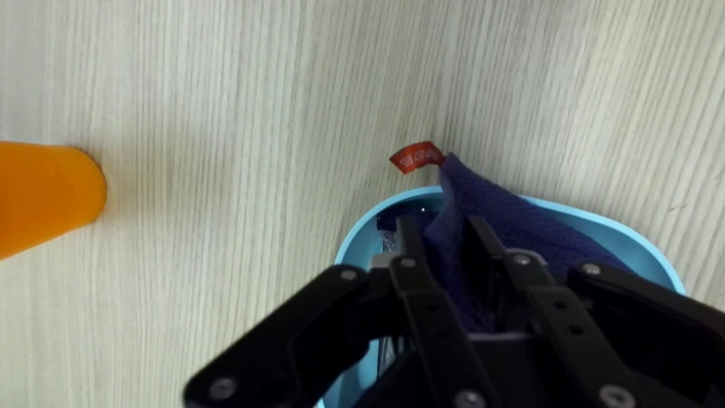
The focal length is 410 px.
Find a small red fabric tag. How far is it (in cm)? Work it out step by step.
Location: (418, 156)
Edge pixels: (391, 163), (441, 151)
Size in pixels = √((441 - 391)² + (163 - 151)²) = 51 px
True size ≈ 3.0 cm
Distance from the camera = focal length · true size / size in pixels = 410 · 3.0 / 51 = 24.1 cm
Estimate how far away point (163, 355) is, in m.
0.30
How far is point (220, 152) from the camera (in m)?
0.27
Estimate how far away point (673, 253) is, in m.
0.23
